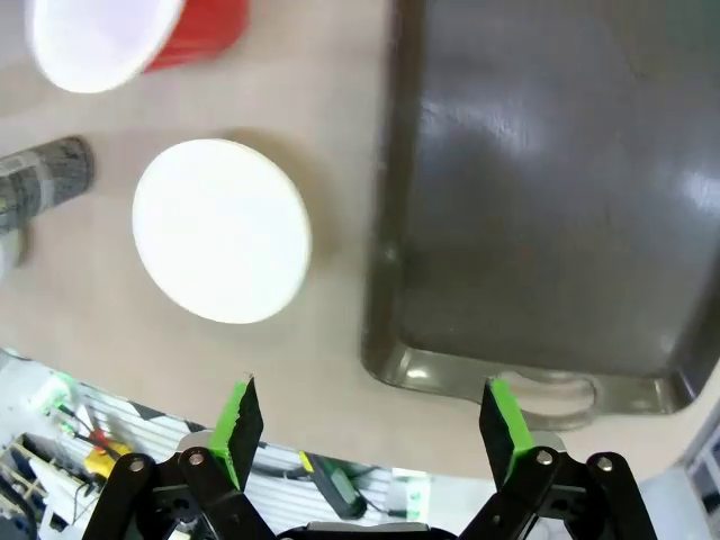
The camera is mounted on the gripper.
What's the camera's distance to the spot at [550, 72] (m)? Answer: Roughly 0.199 m.
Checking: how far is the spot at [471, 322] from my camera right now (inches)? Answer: Roughly 10.9 in.
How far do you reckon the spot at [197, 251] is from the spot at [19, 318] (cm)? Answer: Roughly 35.0 cm.
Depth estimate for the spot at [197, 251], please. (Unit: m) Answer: Roughly 0.234 m.
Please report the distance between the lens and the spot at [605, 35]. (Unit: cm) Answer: Roughly 18.2 cm.
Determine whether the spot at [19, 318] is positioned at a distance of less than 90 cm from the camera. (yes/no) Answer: Yes.
